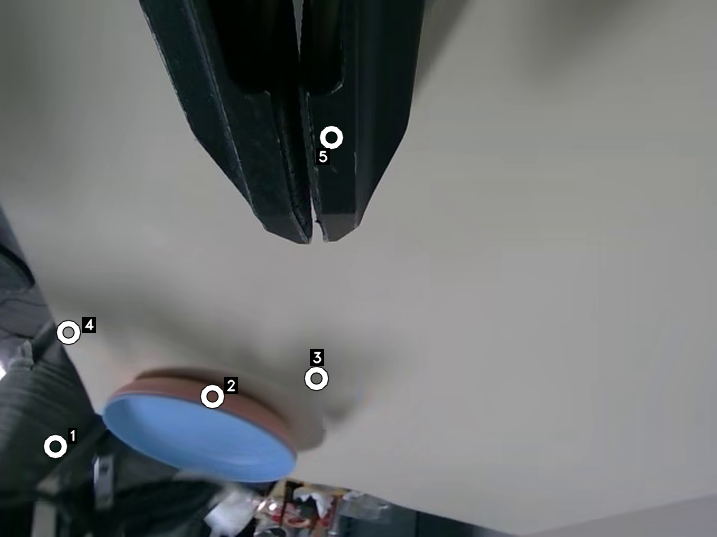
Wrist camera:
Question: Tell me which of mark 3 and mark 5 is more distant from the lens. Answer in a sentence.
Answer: Of mark 3 and mark 5, the camera is farther from mark 3.

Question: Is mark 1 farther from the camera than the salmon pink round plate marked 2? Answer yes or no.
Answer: yes

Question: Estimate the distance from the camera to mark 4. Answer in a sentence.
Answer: The photo places mark 4 at a depth of 35.9 centimeters.

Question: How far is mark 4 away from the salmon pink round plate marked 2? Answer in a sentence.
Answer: The segment joining mark 4 and the salmon pink round plate marked 2 has a length of 13.0 centimeters.

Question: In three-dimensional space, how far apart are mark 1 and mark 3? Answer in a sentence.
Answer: The distance separating mark 1 and mark 3 is roughly 77.5 centimeters.

